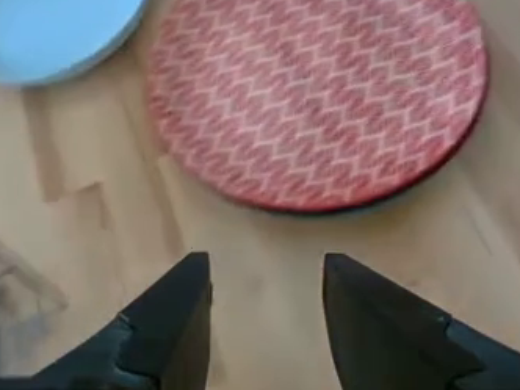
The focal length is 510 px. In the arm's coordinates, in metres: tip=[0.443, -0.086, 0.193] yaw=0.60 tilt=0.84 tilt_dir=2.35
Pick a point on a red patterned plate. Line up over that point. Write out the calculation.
Red patterned plate: at (317, 77)
Spot straight below the gripper: (313, 375)
Offset right in the image ≈ 0.018 m
Offset up in the image ≈ 0.178 m
Image right, in the arm's axes = (cos(yaw), sin(yaw)) = (cos(0.60), sin(0.60)) = (0.825, 0.565)
Image up, in the arm's axes = (-sin(yaw), cos(yaw)) = (-0.565, 0.825)
Move = offset right × image right + offset up × image up = 0.018 × (0.825, 0.565) + 0.178 × (-0.565, 0.825) = (-0.086, 0.157) m
Target = tip + move = (0.443, -0.086) + (-0.086, 0.157) = (0.357, 0.071) m
Length of the move = √((-0.086)² + 0.157²) = 0.179 m
Lined up already (within 0.02 m)? 0.179 ≥ 0.02, so no
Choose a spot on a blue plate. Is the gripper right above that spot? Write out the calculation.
Blue plate: at (46, 5)
Spot straight below the gripper: (313, 375)
Offset right in the image ≈ -0.197 m
Offset up in the image ≈ 0.297 m
Image right, in the arm's axes = (cos(yaw), sin(yaw)) = (cos(0.60), sin(0.60)) = (0.825, 0.565)
Image up, in the arm's axes = (-sin(yaw), cos(yaw)) = (-0.565, 0.825)
Move = offset right × image right + offset up × image up = -0.197 × (0.825, 0.565) + 0.297 × (-0.565, 0.825) = (-0.330, 0.134) m
Target = tip + move = (0.443, -0.086) + (-0.330, 0.134) = (0.113, 0.048) m
Length of the move = √((-0.330)² + 0.134²) = 0.356 m
Lined up (within 0.02 m)? 0.356 ≥ 0.02, so no
